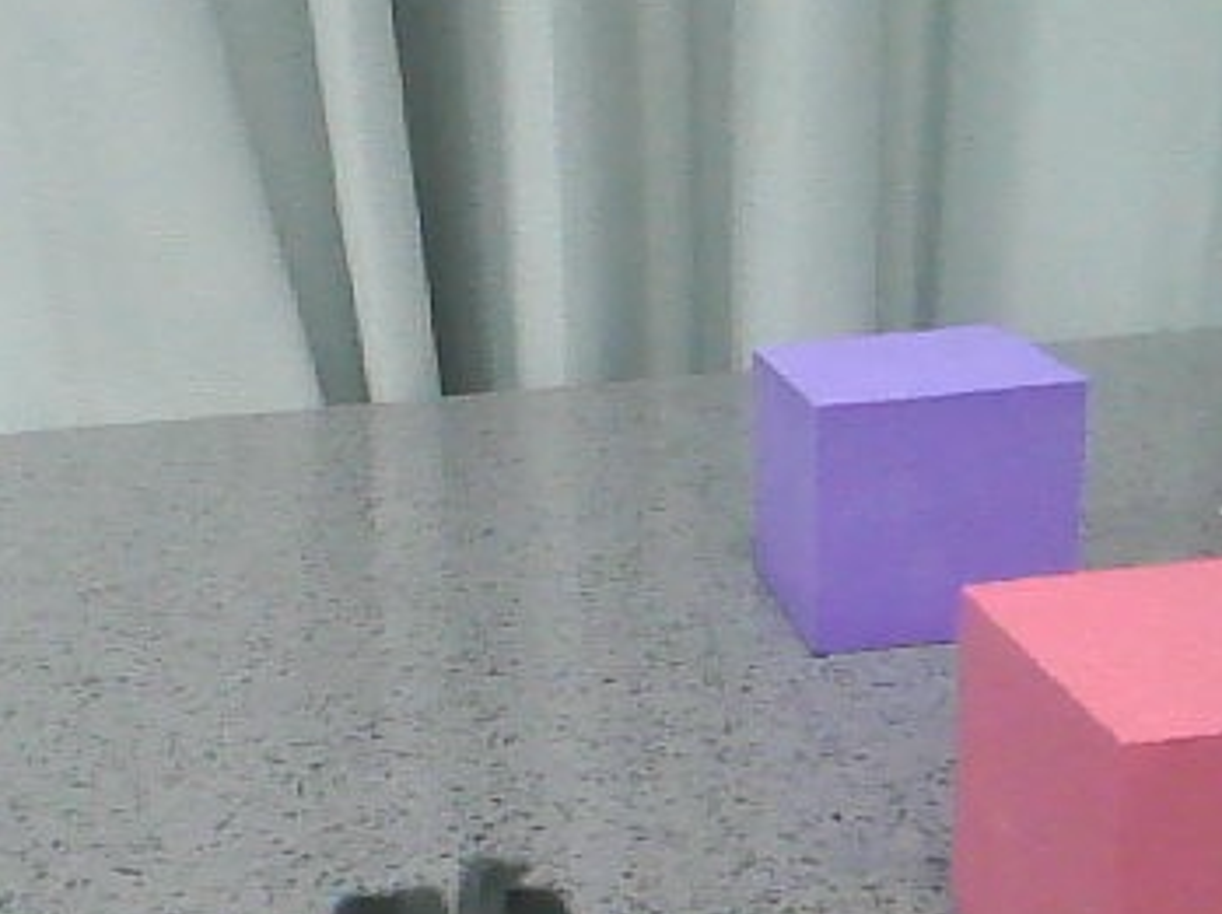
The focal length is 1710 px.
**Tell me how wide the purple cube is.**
Close to 0.077m.

